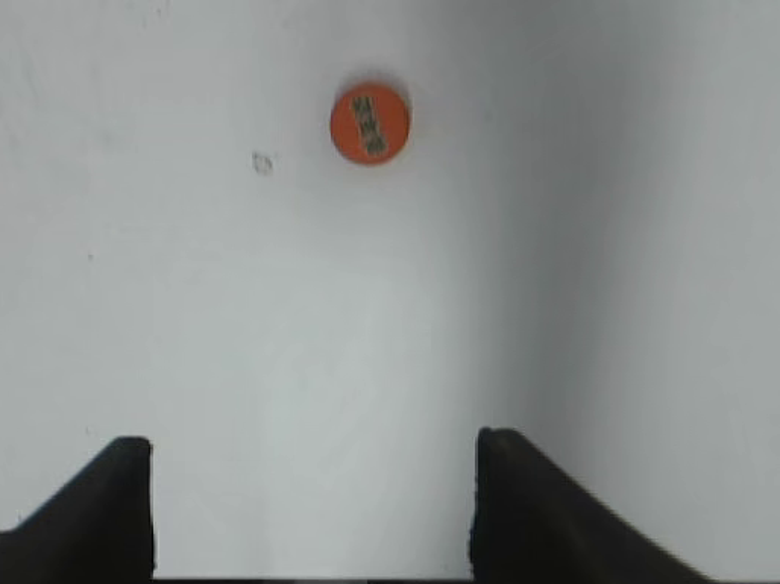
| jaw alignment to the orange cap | 0.023 metres right, 0.036 metres up. |
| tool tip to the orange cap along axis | 0.168 metres. |
